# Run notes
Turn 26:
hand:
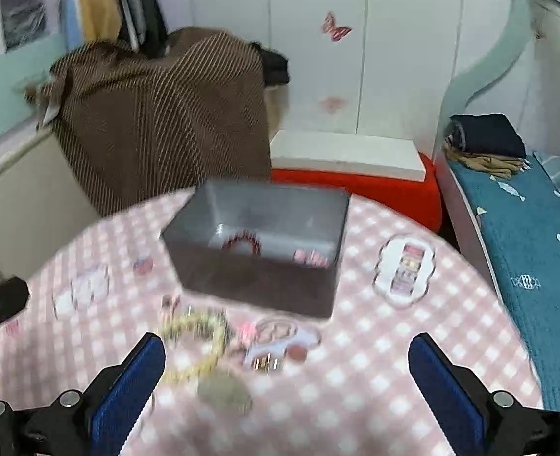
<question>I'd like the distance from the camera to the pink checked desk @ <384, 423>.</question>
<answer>The pink checked desk @ <384, 423> sits about 17.0 centimetres away.</answer>
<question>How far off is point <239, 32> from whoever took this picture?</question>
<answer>I'd say 112.1 centimetres.</answer>
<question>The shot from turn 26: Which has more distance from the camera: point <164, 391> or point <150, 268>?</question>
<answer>Point <150, 268> is the more distant one.</answer>
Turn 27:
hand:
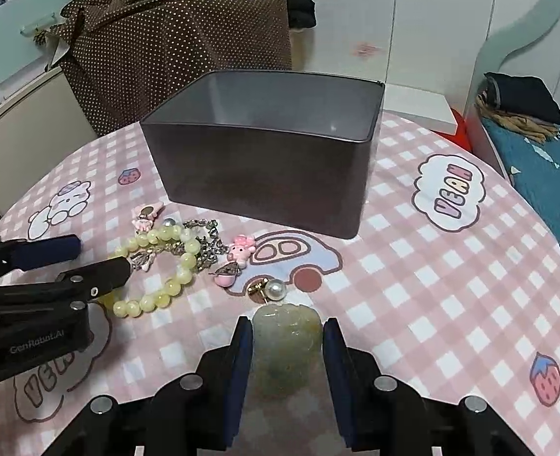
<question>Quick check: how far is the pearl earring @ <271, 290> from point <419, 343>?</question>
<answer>8.3 centimetres or so.</answer>
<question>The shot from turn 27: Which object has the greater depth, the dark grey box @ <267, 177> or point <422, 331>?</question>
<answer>It would be the dark grey box @ <267, 177>.</answer>
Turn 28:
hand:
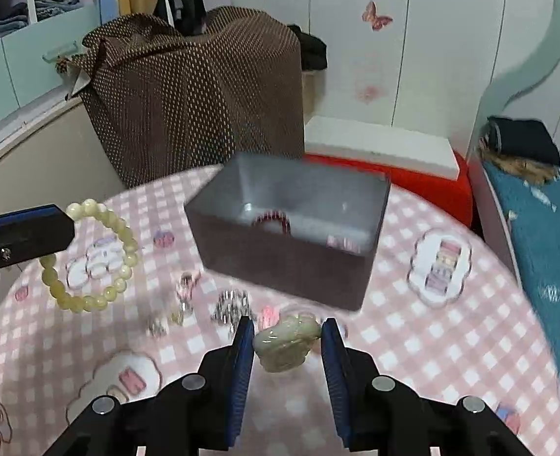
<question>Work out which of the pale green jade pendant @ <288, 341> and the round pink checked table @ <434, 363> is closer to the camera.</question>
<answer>I'd say the pale green jade pendant.</answer>
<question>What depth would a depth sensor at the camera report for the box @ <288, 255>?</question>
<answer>Estimated at 20.6 centimetres.</answer>
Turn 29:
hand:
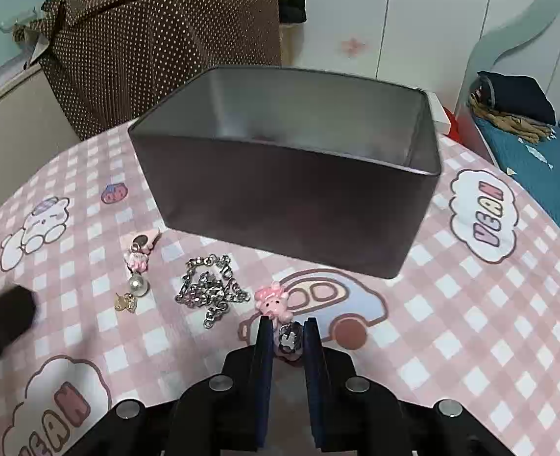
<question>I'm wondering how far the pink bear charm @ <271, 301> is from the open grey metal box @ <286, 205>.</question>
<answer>Estimated: 4.5 centimetres.</answer>
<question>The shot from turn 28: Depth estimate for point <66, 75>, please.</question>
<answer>The depth is 66.3 centimetres.</answer>
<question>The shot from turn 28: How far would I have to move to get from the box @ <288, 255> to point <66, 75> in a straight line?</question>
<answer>About 94.0 centimetres apart.</answer>
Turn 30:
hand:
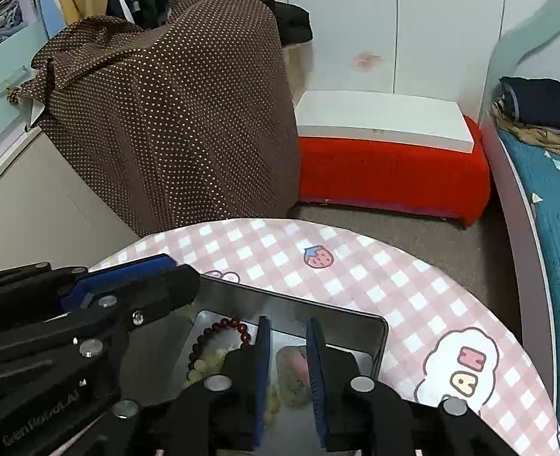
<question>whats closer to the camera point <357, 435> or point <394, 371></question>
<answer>Point <357, 435>, by the look of it.</answer>
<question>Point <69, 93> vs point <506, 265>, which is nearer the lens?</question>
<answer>It looks like point <69, 93> is nearer.</answer>
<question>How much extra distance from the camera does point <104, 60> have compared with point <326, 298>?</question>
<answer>The gap is 23.1 centimetres.</answer>
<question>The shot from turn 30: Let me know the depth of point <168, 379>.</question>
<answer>It's about 19.7 centimetres away.</answer>
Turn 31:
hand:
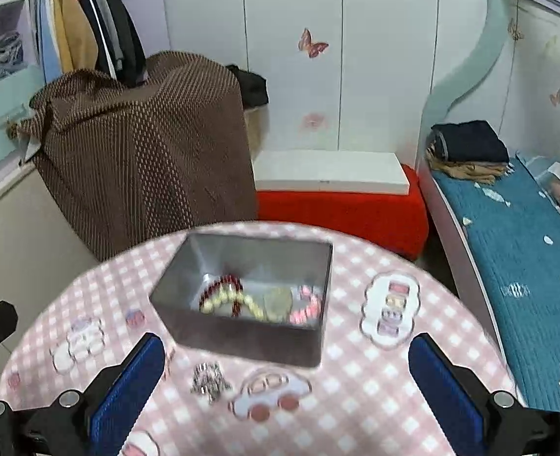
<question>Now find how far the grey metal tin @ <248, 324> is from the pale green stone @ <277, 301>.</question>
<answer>approx 8.6 centimetres</answer>
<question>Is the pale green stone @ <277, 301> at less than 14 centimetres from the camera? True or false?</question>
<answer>false</answer>
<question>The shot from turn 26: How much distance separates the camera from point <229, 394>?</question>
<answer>19.6 centimetres from the camera.</answer>
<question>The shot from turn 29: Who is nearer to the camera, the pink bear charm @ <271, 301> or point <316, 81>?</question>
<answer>That's the pink bear charm @ <271, 301>.</answer>
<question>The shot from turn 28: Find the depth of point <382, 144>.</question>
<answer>110.1 centimetres from the camera.</answer>
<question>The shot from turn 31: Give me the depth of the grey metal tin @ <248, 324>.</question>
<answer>Close to 21.3 centimetres.</answer>
